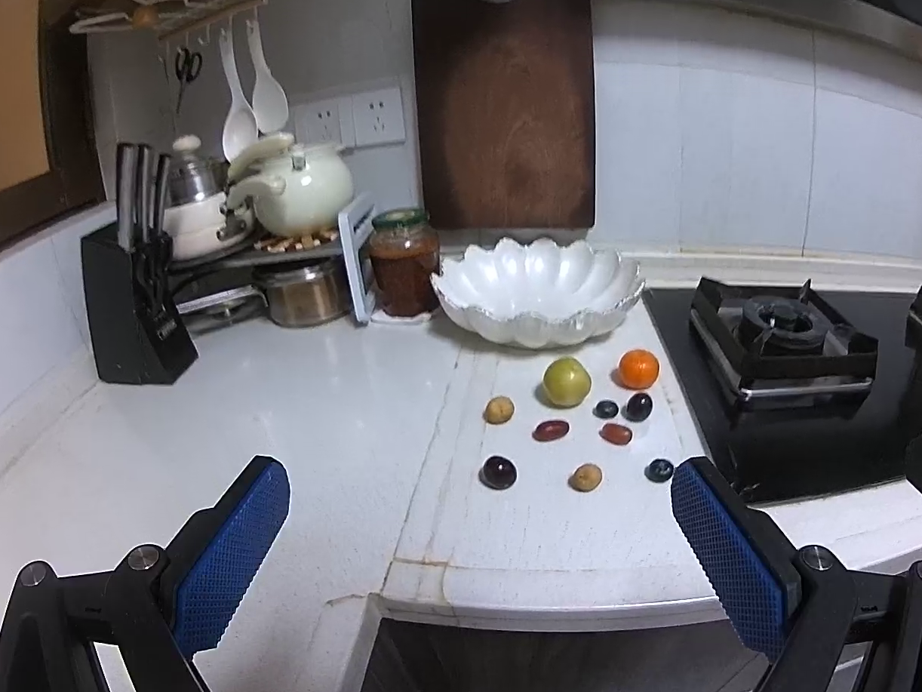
grip width for the jar at pixel column 403, row 262 - 9.6 cm
the green apple at pixel column 565, row 382 grip opening - 4.9 cm
true length of the jar at pixel column 403, row 262 - 15.3 cm
closest to lens, the wooden board at pixel column 505, row 106 or the green apple at pixel column 565, row 382 - the green apple
estimated depth of the white scalloped bowl at pixel column 537, row 298 - 68.2 cm
depth reading for the jar at pixel column 403, row 262 - 62.1 cm
